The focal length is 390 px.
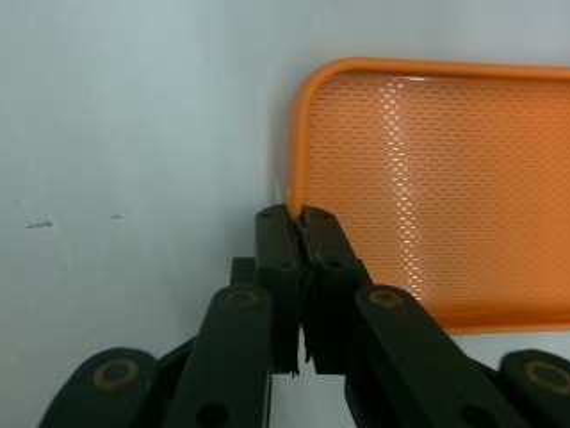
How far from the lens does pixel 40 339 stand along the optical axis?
103 mm

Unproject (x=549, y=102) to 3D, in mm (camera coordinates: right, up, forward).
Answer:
(76, 32, 116)

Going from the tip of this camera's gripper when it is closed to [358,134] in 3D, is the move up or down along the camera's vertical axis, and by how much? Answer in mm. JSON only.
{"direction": "up", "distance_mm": 30}

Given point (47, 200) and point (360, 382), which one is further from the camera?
point (47, 200)

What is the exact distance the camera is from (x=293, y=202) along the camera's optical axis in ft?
0.334

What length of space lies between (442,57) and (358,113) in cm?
3.0

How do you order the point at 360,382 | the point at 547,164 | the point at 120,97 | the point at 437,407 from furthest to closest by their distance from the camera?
1. the point at 547,164
2. the point at 120,97
3. the point at 360,382
4. the point at 437,407

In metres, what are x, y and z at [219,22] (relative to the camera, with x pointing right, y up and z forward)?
(-0.017, 0.049, 0.097)

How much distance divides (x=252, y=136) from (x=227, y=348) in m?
0.064

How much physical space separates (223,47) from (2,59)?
0.054 metres

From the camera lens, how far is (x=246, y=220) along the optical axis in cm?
10.9

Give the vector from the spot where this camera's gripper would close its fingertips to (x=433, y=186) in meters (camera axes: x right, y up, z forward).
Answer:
(0.042, 0.016, 0.003)

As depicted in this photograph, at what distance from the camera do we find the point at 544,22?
0.377ft

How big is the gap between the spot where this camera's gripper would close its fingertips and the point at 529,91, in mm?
80

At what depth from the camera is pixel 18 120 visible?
9.1cm

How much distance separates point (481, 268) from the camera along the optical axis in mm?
125

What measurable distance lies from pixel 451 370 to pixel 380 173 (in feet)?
0.218

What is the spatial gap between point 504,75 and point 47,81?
120 mm

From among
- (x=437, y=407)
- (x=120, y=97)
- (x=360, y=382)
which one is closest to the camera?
(x=437, y=407)

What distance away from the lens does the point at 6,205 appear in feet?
0.311

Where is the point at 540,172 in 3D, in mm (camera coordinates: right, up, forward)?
(77, 13, 121)

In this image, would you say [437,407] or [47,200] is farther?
[47,200]

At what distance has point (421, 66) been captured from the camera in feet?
0.334

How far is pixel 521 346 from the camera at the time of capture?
126mm

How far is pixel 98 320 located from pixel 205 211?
0.043 metres

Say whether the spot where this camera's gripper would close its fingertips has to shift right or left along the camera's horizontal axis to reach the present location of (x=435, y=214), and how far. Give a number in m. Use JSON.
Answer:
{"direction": "right", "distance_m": 0.043}

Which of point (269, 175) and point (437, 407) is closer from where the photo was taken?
point (437, 407)
